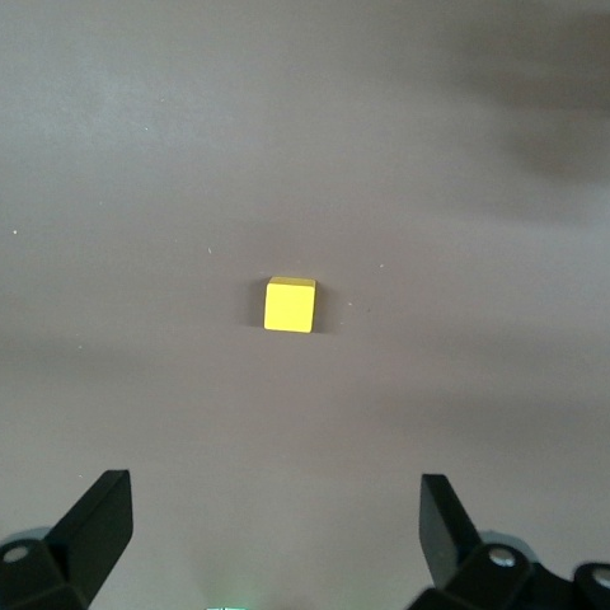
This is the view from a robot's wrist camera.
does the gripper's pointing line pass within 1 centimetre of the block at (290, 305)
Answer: nope
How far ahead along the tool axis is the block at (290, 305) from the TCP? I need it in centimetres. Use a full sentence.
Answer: To be level with the block at (290, 305), the gripper must still advance 35.3 centimetres.
